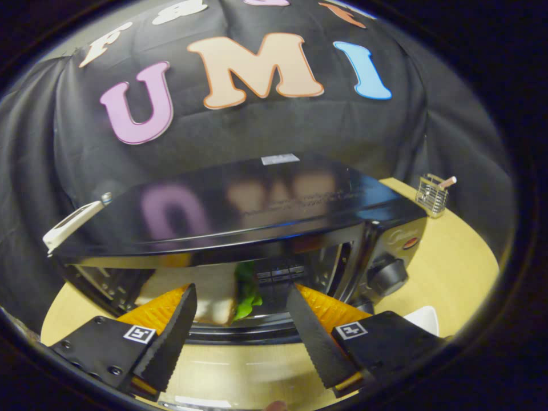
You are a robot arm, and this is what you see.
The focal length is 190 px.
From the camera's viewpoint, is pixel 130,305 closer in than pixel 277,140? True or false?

True

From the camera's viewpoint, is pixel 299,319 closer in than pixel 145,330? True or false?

False

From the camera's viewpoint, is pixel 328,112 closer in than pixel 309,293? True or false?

False

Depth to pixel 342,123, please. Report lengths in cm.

Approximately 52.8 centimetres.

